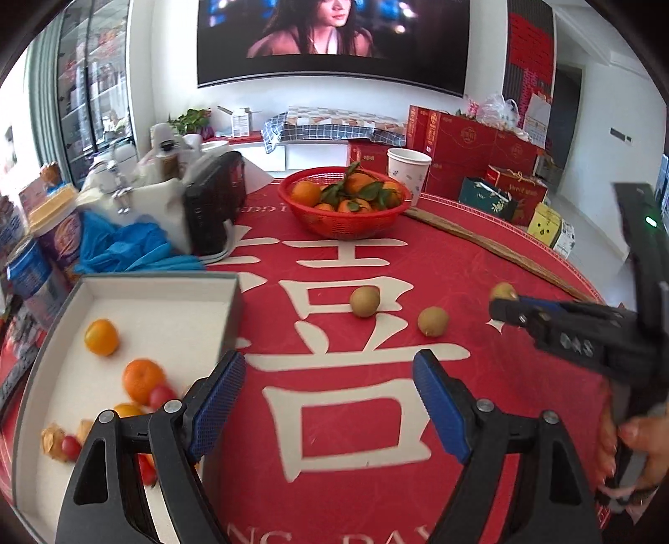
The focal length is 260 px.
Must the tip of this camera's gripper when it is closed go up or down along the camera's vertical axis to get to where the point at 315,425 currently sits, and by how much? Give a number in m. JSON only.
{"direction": "down", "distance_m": 0.057}

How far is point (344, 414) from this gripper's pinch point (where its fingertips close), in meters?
0.060

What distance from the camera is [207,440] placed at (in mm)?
66

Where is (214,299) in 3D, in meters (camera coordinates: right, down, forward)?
(-0.106, 0.013, 0.223)

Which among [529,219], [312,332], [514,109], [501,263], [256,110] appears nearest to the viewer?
[312,332]

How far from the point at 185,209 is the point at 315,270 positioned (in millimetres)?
157

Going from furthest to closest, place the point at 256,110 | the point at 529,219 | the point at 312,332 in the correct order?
the point at 256,110 > the point at 529,219 > the point at 312,332

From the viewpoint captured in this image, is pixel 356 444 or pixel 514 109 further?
pixel 514 109

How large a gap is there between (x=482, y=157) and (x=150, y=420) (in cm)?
162.8

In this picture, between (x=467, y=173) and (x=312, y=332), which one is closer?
(x=312, y=332)

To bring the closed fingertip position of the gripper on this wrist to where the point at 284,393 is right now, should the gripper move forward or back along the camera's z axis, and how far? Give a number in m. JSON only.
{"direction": "forward", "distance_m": 0.039}

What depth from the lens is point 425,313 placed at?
0.667 feet

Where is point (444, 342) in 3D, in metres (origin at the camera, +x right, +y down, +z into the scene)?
(0.101, 0.049, 0.203)

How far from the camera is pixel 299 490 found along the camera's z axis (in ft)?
0.391

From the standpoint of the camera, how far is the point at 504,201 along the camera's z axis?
3.220ft

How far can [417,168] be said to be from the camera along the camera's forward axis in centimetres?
34.0

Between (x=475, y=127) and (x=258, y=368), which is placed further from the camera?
(x=475, y=127)

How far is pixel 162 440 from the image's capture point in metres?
0.053

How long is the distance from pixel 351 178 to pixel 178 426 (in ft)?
0.941

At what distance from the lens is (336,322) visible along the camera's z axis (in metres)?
0.217

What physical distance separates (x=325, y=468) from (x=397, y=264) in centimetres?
21.6

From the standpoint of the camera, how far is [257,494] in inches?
4.50

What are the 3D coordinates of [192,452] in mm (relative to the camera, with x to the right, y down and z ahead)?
(-40, 49, 56)

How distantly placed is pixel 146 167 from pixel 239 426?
26.4 centimetres

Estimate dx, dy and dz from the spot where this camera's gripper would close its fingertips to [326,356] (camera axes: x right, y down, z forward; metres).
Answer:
(-0.001, 0.019, 0.062)

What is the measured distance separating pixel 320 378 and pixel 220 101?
1923mm

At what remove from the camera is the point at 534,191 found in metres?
1.124
